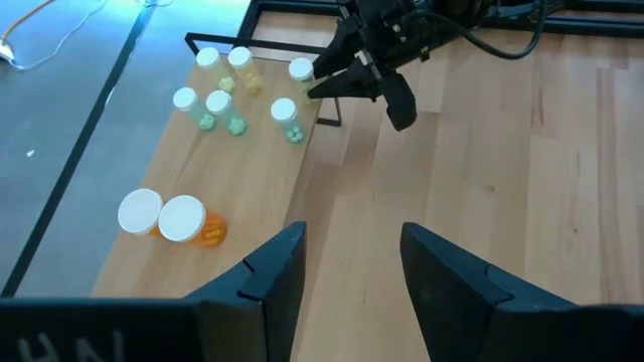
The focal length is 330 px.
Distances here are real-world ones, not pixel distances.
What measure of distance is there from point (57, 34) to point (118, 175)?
1.153 meters

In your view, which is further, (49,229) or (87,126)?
(87,126)

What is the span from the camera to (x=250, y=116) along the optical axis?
1.372 ft

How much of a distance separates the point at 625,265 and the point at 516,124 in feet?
0.806

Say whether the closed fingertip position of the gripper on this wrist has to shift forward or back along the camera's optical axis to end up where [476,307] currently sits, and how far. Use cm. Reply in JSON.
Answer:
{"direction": "back", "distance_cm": 4.6}

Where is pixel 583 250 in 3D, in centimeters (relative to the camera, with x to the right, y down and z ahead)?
(36.0, 9.2, 44.8)

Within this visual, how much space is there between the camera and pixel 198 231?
312mm

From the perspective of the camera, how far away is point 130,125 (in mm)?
1623

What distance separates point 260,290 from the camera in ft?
0.204

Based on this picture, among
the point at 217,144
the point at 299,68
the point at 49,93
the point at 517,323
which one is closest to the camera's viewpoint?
the point at 517,323

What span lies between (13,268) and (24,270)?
5.4cm

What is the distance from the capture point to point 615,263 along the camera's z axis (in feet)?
1.437

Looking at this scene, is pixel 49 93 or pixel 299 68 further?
pixel 49 93

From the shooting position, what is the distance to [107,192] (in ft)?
4.921

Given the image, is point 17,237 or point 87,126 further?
point 87,126

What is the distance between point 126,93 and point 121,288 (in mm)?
1687

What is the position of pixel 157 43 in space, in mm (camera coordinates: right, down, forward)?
(-937, -790, 1810)

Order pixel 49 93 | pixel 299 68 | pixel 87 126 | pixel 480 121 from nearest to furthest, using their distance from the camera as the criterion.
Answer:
pixel 299 68
pixel 480 121
pixel 87 126
pixel 49 93

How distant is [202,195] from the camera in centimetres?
39.1

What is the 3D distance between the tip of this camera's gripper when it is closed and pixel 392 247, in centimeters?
39.2

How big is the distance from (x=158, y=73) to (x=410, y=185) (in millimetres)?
1692

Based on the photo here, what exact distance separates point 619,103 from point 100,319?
707 mm

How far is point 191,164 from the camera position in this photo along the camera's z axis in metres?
0.405

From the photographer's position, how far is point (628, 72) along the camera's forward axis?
1.748 ft

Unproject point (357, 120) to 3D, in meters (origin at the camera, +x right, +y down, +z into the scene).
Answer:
(0.057, -0.112, 0.567)

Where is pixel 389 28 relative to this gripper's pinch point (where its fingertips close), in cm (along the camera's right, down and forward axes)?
(5.7, -18.0, 22.4)

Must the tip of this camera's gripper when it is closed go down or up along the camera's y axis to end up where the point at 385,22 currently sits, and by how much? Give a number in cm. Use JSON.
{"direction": "up", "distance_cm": 18.2}
